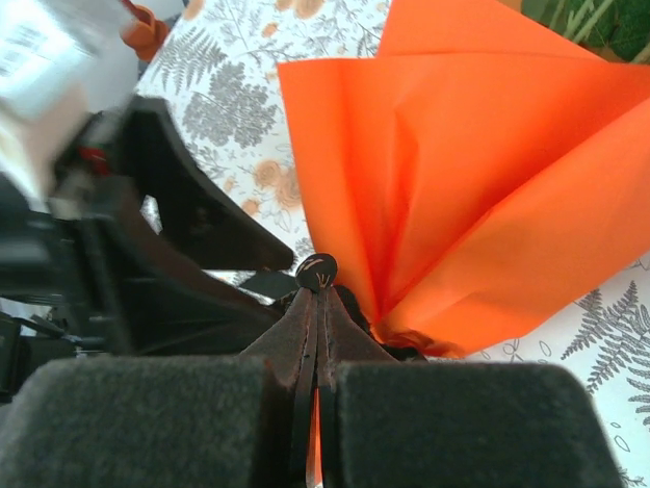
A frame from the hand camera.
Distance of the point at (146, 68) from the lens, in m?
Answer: about 0.652 meters
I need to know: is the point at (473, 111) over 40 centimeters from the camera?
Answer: nope
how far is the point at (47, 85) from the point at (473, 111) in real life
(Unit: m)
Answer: about 0.202 meters
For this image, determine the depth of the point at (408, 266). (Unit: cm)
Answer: about 25.7 centimeters
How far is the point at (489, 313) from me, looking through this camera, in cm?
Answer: about 22.3 centimeters
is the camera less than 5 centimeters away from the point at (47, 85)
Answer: nope
